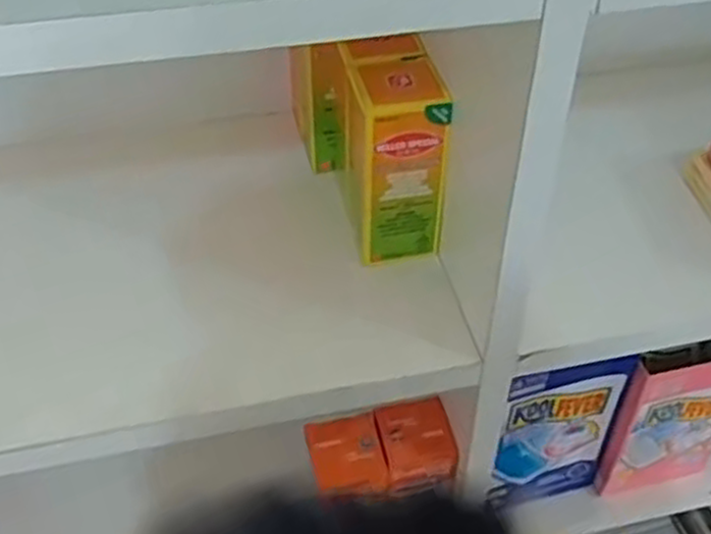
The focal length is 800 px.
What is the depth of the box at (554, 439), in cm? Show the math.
Opposite edges: (488, 499), (638, 357)
Physical size ≈ 14.1 cm
Size in pixels = √((638 - 488)² + (499 - 357)²) = 207 px
Depth = focal length × physical size / size in pixels = 800 × 14.1 / 207 = 54.5 cm
